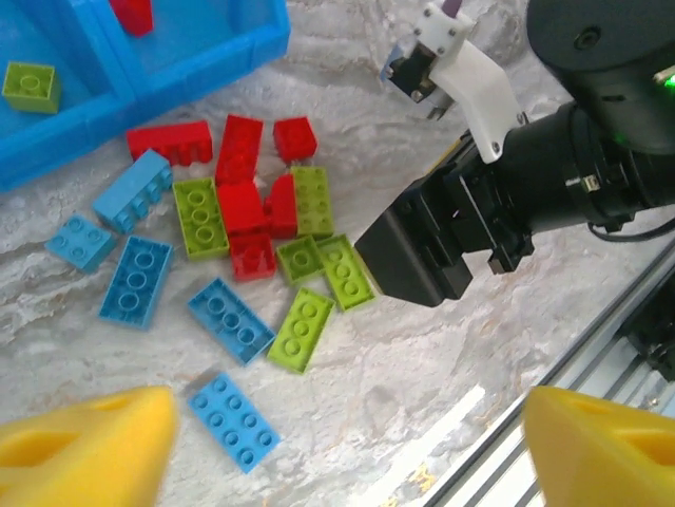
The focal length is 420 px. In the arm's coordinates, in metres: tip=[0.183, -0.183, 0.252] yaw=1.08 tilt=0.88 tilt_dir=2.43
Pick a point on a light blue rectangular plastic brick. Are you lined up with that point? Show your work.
Light blue rectangular plastic brick: at (239, 428)
Where the gripper would land if lowered vertically: (271, 423)
Offset right in the picture ≈ -0.021 m
Offset up in the picture ≈ -0.003 m
Picture right, in the arm's axes = (cos(yaw), sin(yaw)) = (cos(1.08), sin(1.08)) = (0.471, 0.882)
Picture up, in the arm's axes = (-sin(yaw), cos(yaw)) = (-0.882, 0.471)
Move = offset right × picture right + offset up × picture up = -0.021 × (0.471, 0.882) + (-0.003) × (-0.882, 0.471) = (-0.007, -0.020) m
Target = tip + move = (0.183, -0.183) + (-0.007, -0.020) = (0.176, -0.203) m
Length of the move = √((-0.007)² + (-0.020)²) = 0.021 m
Lined up (within 0.02 m)? 0.021 ≥ 0.02, so no
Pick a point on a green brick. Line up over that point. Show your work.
Green brick: at (291, 351)
Where the gripper would land if lowered vertically: (271, 423)
Offset right in the picture ≈ 0.013 m
Offset up in the picture ≈ 0.052 m
Picture right, in the arm's axes = (cos(yaw), sin(yaw)) = (cos(1.08), sin(1.08)) = (0.471, 0.882)
Picture up, in the arm's axes = (-sin(yaw), cos(yaw)) = (-0.882, 0.471)
Move = offset right × picture right + offset up × picture up = 0.013 × (0.471, 0.882) + 0.052 × (-0.882, 0.471) = (-0.040, 0.036) m
Target = tip + move = (0.183, -0.183) + (-0.040, 0.036) = (0.143, -0.147) m
Length of the move = √((-0.040)² + 0.036²) = 0.054 m
Already lined up (within 0.02 m)? 0.054 ≥ 0.02, so no
